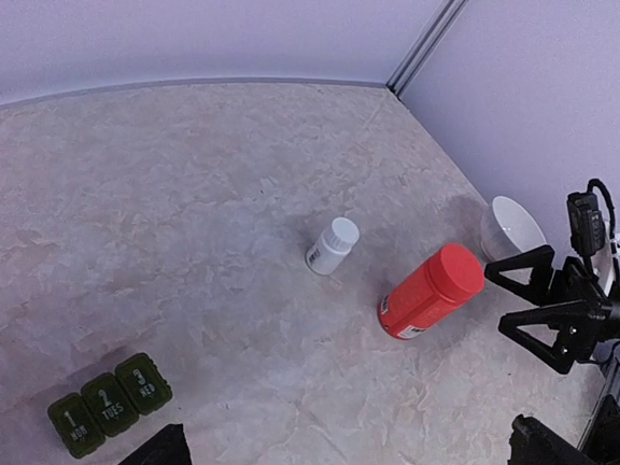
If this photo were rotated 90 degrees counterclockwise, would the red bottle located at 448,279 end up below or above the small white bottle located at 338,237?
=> above
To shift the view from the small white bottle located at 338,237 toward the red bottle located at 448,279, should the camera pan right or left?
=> right
